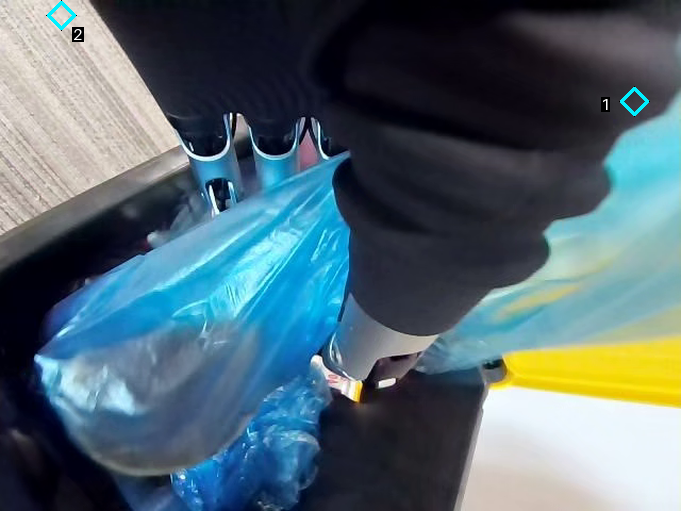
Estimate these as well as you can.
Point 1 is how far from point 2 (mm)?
I get 645 mm.

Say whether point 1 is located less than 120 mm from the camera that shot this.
yes

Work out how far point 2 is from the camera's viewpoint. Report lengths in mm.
Depth: 424 mm.

